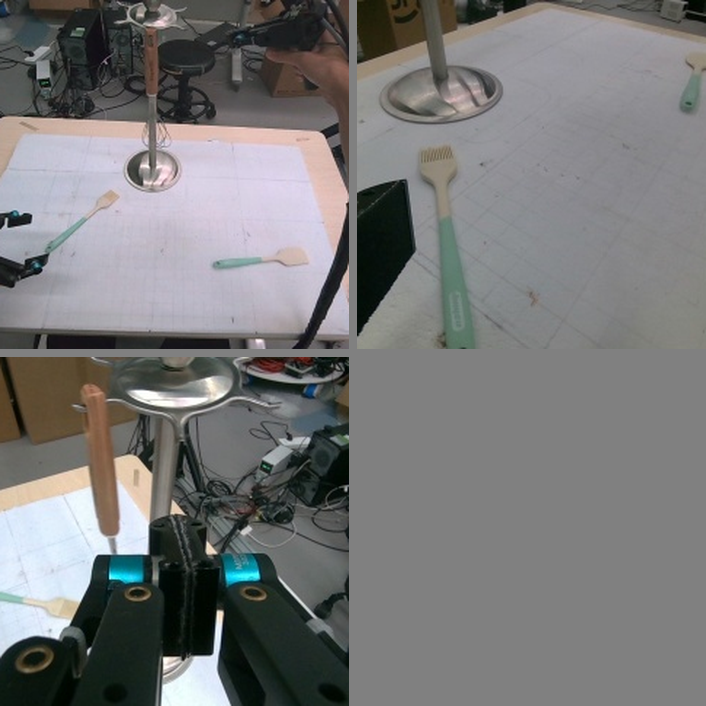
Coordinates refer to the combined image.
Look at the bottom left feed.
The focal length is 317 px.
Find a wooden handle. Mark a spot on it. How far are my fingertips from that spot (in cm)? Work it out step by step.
Where the fingertips would meet: pixel (168, 549), depth ≈ 11.2 cm
Wooden handle: pixel (99, 466), depth ≈ 21.2 cm
Forward = object depth - fingertip depth = 21.2 - 11.2 = 10.0 cm
Right of the fingertips ≈ -3.8 cm
Down from the fingertips ≈ -5.0 cm
Straight-line distance = sqrt(forward^2 + right^2 + down^2) = sqrt(10.0^2 + (-3.8)^2 + (-5.0)^2) = 11.8 cm
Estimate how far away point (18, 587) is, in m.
0.542
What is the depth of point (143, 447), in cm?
154.8
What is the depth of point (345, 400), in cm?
219.6
